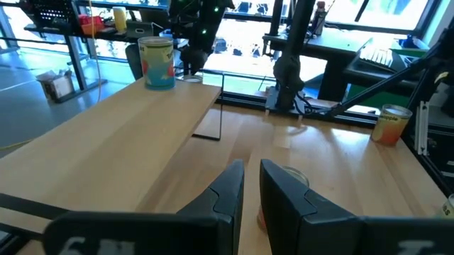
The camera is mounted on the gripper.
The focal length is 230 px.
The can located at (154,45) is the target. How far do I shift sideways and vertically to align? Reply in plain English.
I'd say 15.2cm to the left and 5.8cm up.

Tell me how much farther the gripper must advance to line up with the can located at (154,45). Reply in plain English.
About 36.5cm, forward only.

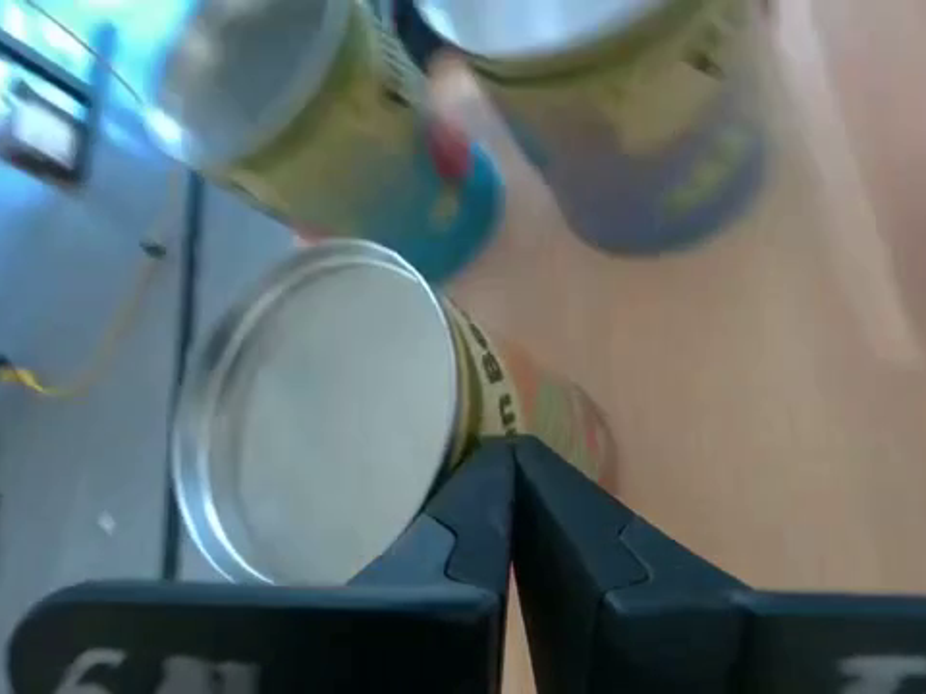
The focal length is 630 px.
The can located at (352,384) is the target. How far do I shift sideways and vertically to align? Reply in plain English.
I'd say 3.1cm to the left and 0.4cm up.

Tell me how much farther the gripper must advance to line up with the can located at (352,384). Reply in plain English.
About 2.5cm, forward only.

